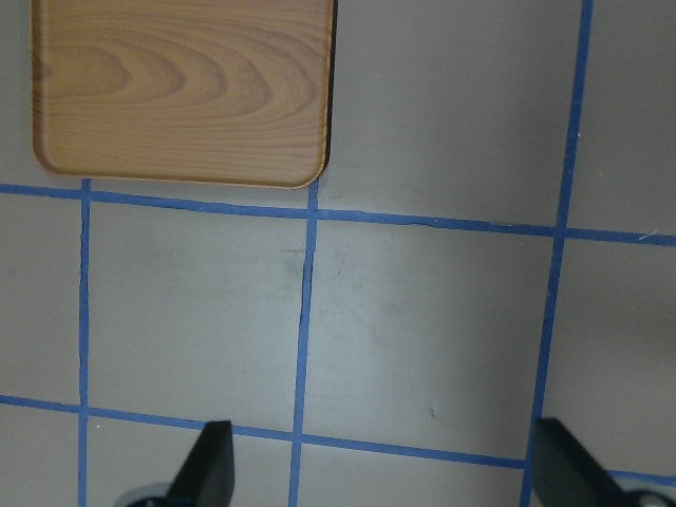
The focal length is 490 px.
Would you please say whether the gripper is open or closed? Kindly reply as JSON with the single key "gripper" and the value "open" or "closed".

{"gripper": "open"}

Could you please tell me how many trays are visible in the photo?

There is one tray.

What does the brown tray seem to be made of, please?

Wood, or a wood-look material

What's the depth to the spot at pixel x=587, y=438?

~19.2 inches

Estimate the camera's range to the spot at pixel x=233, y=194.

~19.5 inches

